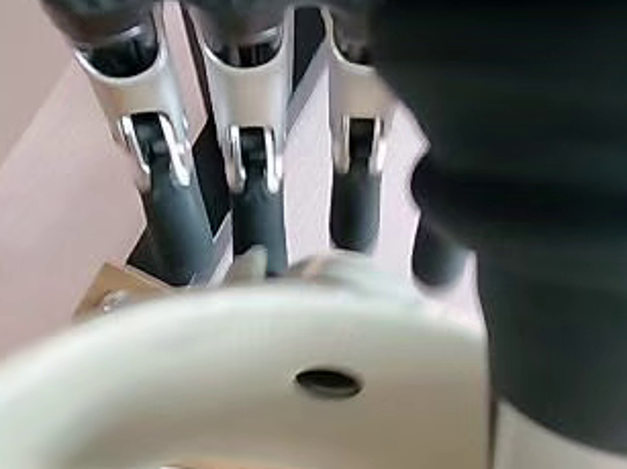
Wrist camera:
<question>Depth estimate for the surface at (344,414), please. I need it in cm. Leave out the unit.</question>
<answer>12.2</answer>
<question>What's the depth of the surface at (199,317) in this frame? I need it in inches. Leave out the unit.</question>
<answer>3.9</answer>
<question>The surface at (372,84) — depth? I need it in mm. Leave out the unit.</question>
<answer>144</answer>
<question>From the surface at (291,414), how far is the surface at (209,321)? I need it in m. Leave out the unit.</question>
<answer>0.035</answer>
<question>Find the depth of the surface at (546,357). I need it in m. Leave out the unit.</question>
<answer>0.062</answer>
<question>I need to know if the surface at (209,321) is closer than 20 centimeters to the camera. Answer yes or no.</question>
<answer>Yes.</answer>
